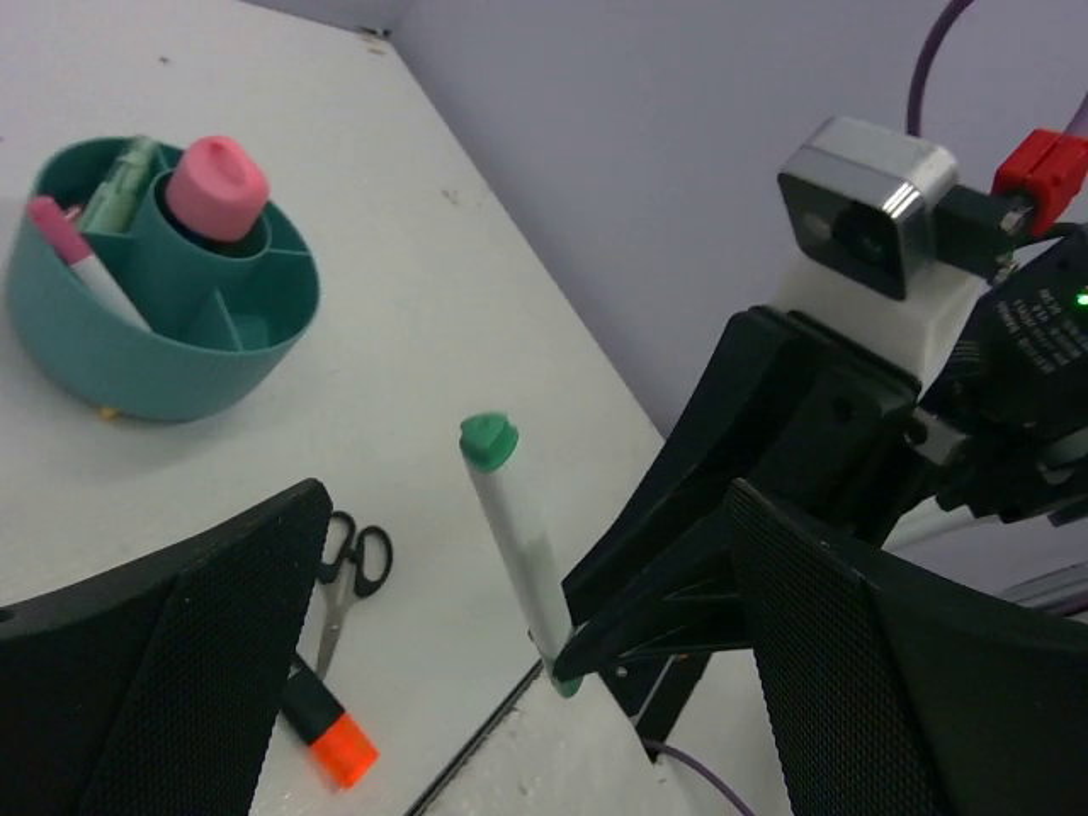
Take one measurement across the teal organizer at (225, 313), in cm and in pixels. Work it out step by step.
Real size: about 16.1 cm
Opposite edges: (33, 357), (293, 227)
Apparent size = sqrt((293 - 33)^2 + (357 - 227)^2) = 291 px
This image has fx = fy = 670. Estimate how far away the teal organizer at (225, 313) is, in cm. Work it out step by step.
Depth = focal length * real size / apparent size = 670 * 16.1 / 291 = 37.1 cm
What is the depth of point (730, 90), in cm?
73.4
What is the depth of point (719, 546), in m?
0.19
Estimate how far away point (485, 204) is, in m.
0.83
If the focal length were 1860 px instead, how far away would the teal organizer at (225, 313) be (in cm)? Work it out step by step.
Depth = focal length * real size / apparent size = 1860 * 16.1 / 291 = 102.9 cm
